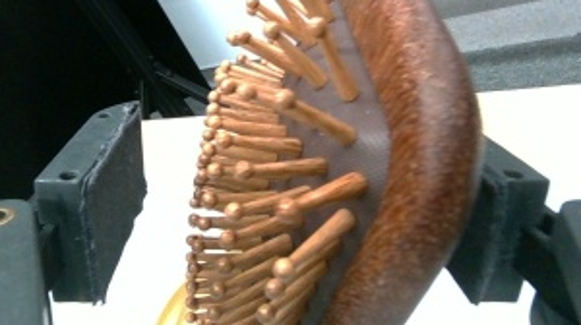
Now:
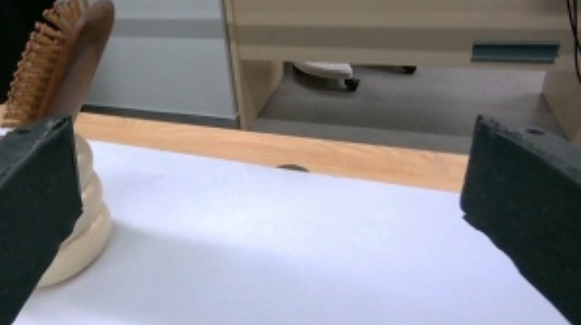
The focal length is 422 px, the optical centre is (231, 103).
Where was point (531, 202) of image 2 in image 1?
on the gripper
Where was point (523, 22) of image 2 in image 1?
out of view
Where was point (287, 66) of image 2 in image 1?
out of view
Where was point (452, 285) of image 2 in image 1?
out of view
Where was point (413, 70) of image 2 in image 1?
out of view
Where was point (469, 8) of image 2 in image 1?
out of view
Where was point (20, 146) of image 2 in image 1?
on the gripper
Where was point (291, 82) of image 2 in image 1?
out of view
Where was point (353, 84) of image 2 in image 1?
out of view
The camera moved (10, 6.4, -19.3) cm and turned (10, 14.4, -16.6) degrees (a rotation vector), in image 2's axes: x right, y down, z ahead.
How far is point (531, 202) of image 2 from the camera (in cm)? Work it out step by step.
In image 1: it moves with the camera, so can't triangulate
Depth by eye ≈ 7.7 cm
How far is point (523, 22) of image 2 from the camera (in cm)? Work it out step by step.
In image 1: out of view, so can't triangulate
Depth by eye ≈ 118.5 cm
